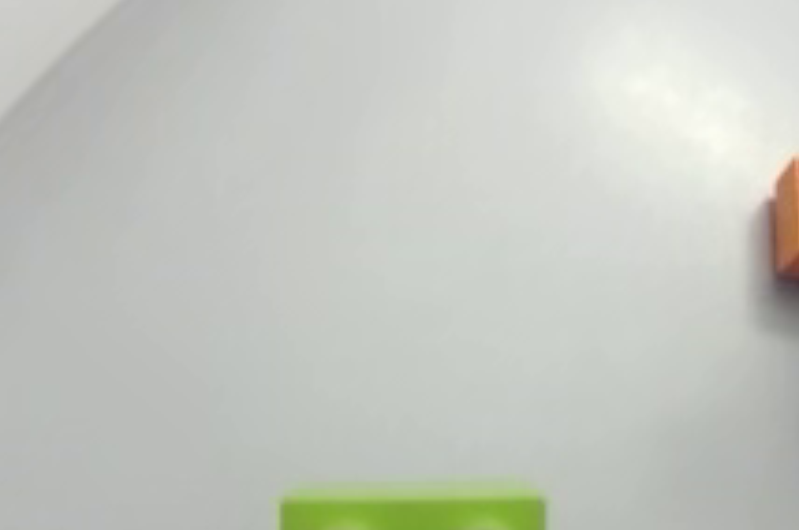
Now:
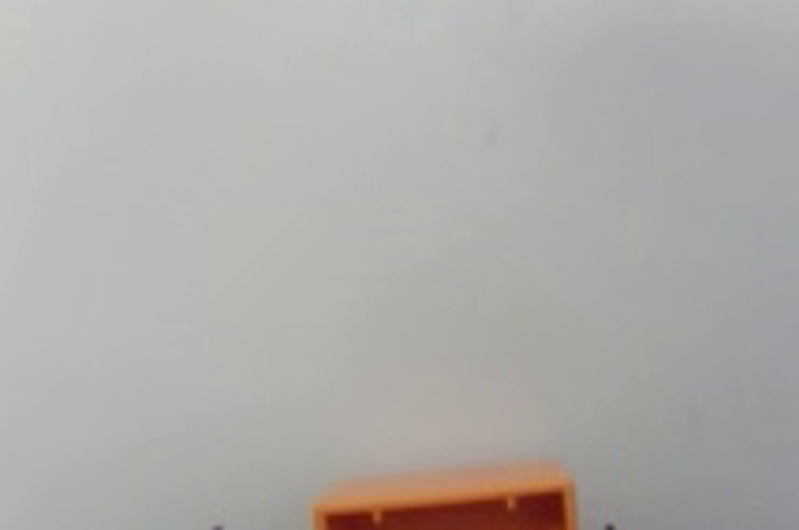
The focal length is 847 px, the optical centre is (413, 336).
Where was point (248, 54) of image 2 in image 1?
[737, 22]
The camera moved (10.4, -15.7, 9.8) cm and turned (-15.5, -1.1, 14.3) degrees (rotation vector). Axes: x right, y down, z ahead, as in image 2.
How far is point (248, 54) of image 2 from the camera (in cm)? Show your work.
Same point in image 1: (737, 22)
Lens distortion: too large to triangulate
Depth by eye ≈ 12.4 cm
